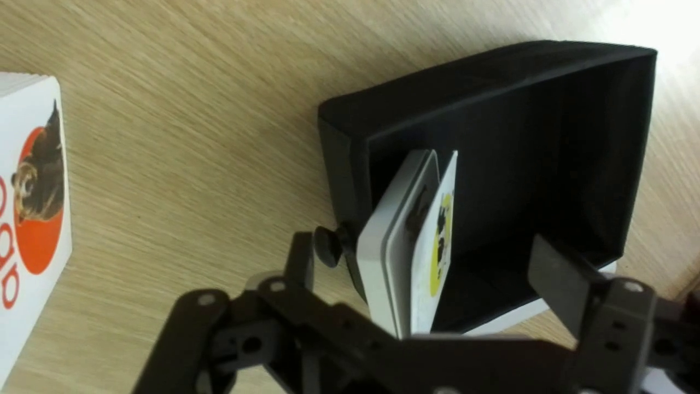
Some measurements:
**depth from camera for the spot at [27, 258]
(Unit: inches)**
5.8

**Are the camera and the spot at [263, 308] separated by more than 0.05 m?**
Yes

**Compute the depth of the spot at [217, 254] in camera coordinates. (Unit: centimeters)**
23.8

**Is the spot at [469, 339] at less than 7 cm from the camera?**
No

